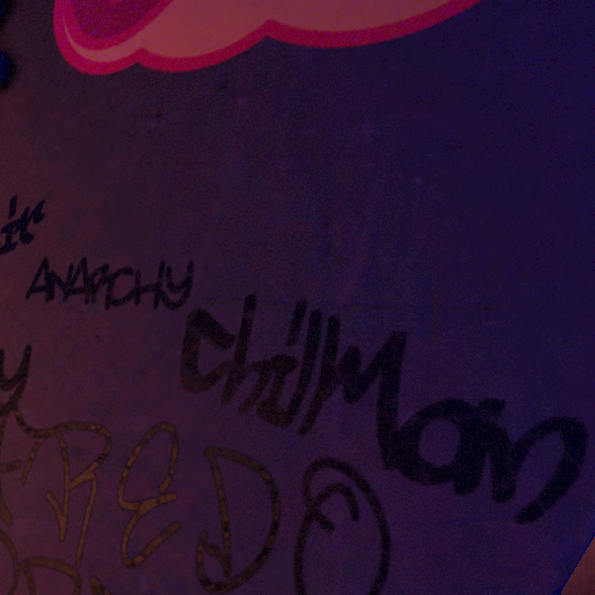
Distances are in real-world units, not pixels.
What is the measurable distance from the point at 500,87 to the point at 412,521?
1805 millimetres

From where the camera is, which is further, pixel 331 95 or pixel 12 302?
pixel 12 302

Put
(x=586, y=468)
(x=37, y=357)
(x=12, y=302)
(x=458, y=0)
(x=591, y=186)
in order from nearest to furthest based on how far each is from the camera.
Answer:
(x=586, y=468) < (x=591, y=186) < (x=458, y=0) < (x=37, y=357) < (x=12, y=302)

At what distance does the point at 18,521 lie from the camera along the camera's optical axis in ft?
7.04

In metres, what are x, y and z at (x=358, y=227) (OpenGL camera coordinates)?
(0.27, 0.31, -1.95)

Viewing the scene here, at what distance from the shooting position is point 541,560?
1384mm

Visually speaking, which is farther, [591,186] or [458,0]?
[458,0]

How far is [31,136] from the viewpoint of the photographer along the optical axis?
9.68ft

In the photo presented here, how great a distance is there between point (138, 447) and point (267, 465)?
0.67 m

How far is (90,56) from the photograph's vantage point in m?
2.96

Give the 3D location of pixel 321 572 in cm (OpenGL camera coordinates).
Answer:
(9, -105, -160)

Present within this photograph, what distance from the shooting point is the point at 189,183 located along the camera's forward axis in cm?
236

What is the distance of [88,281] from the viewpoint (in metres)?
2.42

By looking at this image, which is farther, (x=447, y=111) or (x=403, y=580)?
(x=447, y=111)

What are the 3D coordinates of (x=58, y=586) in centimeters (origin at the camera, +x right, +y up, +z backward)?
(-112, -136, -196)

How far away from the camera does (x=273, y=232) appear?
210cm

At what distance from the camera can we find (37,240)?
266 cm

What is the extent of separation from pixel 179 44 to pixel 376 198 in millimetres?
1672

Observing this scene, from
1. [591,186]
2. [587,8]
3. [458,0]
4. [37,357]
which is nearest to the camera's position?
[591,186]

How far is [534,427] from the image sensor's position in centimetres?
150

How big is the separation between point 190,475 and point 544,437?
1.43 m

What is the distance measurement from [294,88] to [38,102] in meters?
1.91

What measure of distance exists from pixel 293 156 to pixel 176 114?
0.83 meters
